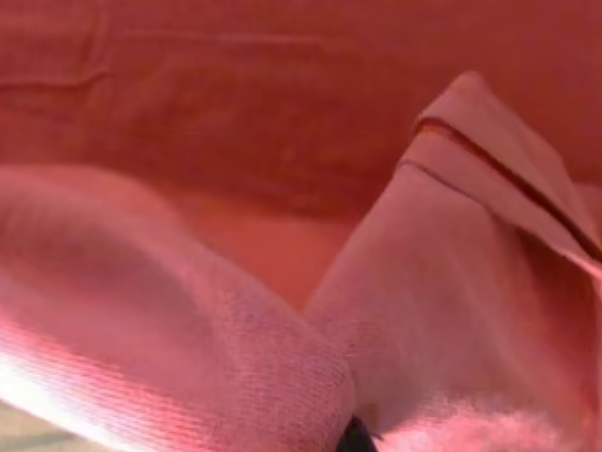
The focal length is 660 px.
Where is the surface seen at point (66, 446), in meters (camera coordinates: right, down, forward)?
(-0.163, 0.153, 0.459)

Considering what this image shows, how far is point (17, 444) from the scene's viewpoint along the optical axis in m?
0.477

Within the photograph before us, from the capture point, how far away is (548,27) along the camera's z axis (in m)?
0.286

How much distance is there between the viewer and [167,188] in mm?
366

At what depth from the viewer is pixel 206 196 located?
36.0 centimetres

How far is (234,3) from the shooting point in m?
0.336

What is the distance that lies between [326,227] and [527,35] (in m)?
0.131

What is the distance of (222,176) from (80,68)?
4.13 inches

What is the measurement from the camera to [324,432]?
0.082m

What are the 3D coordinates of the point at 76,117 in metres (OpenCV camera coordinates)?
(-0.128, -0.062, 0.379)

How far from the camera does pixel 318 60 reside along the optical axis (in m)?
0.326

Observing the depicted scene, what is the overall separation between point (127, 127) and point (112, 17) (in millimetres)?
60

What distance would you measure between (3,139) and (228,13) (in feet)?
0.521

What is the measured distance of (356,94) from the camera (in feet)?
1.058

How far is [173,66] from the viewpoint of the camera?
0.354 meters

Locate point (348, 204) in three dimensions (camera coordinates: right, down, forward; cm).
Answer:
(2.4, -1.1, 33.3)

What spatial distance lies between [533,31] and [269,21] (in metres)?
0.127
